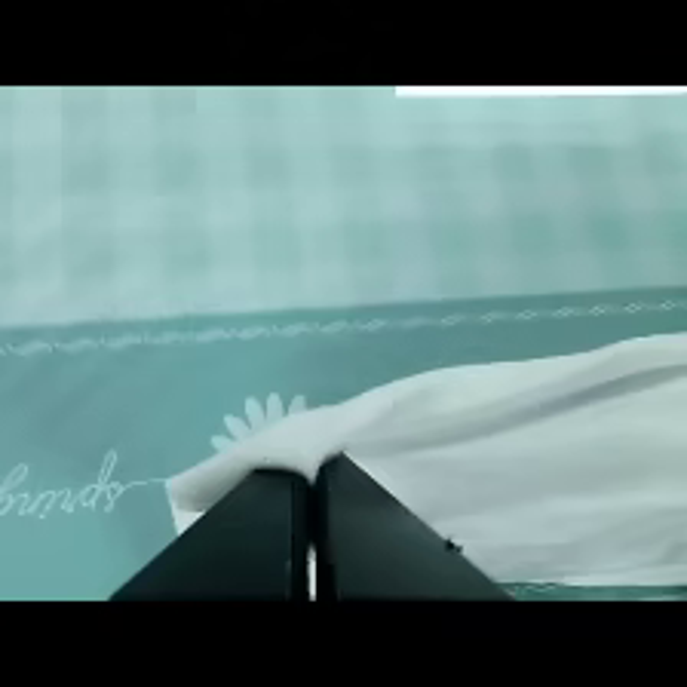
distance camera to the spot at column 142, row 161 ... 64.6 centimetres.
true distance the spot at column 458, row 295 to the spot at column 142, row 161 ... 30.1 centimetres.
point-to-point distance the spot at column 145, row 216–the spot at column 256, row 409 ... 19.3 centimetres.
the spot at column 479, row 228 distance from lens ... 67.2 centimetres.
the spot at column 483, row 256 distance from viewpoint ... 66.5 centimetres.
the spot at column 320, row 121 observed depth ... 68.2 centimetres.
estimated 3D distance, the spot at column 320, row 121 to the spot at column 479, row 228 ... 17.7 centimetres.
distance camera to the spot at column 145, row 216 ... 63.0 centimetres.
